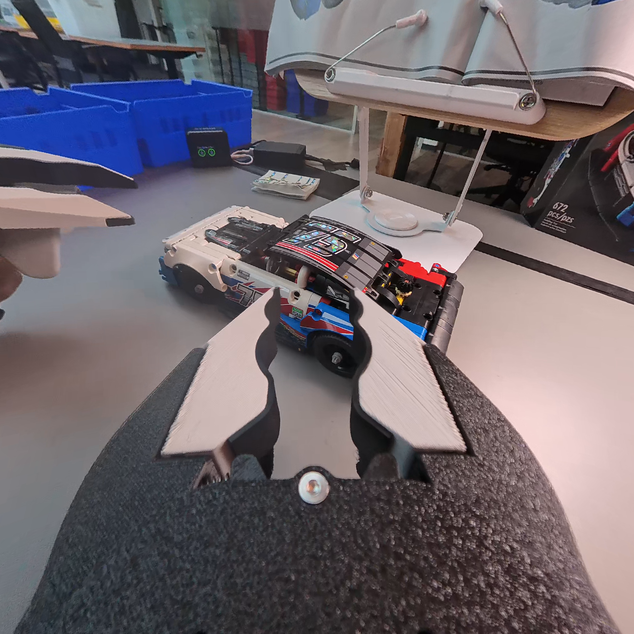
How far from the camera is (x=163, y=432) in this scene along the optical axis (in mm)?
66

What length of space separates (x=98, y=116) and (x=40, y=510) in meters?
0.506

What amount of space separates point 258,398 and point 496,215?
1.741ft

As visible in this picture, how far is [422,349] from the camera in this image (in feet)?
0.302

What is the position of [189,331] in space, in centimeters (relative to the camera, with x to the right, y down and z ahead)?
(-11.6, 1.3, 24.2)

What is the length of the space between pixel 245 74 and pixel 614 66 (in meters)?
5.817

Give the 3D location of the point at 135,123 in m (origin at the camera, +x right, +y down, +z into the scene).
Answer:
(-0.306, -0.327, 0.449)

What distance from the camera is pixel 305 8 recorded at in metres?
0.285

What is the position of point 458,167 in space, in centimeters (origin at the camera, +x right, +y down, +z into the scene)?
(151.3, -159.8, 285.2)

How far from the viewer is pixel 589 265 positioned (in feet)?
1.166

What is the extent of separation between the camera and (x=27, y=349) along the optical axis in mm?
219

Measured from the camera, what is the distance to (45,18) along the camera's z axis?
2057 millimetres

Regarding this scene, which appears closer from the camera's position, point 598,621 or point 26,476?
point 598,621

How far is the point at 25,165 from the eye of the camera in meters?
0.184

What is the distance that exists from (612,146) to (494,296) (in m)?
0.246

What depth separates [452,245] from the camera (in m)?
0.366

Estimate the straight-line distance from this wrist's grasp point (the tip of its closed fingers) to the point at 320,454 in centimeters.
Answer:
10.7

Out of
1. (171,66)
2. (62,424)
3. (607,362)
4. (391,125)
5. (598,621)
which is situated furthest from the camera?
(171,66)

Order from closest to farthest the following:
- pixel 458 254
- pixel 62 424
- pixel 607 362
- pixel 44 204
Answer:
pixel 44 204, pixel 62 424, pixel 607 362, pixel 458 254

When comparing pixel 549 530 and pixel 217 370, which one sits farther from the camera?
pixel 217 370

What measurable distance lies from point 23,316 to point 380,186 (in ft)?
1.768

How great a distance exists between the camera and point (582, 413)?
8.09 inches

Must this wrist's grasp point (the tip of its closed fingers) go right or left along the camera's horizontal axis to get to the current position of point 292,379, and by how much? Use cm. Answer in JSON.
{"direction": "left", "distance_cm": 2.0}

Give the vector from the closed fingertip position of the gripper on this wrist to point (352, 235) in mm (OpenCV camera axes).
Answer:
(31, -56, 77)

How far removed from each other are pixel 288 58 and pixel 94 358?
37.5cm

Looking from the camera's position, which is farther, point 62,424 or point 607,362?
point 607,362

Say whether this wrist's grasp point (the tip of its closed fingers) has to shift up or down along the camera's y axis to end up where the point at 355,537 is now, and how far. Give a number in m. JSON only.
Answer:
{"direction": "down", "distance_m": 0.052}
